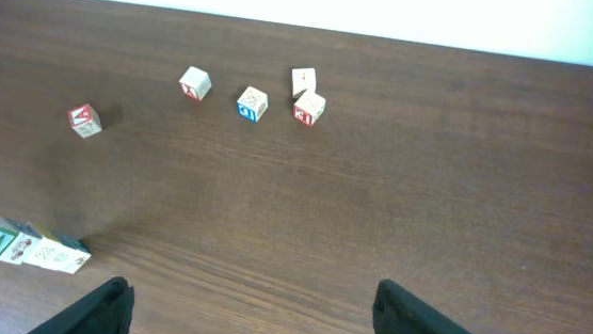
For alignment with the red-faced cube near column 309, row 106, the direction of travel is right.
The approach depth from the fingertips to the block near column 195, row 81 is about 42 centimetres.
The arm's lateral step to align the jaws with the block near column 195, row 81 is 8 centimetres to the left.
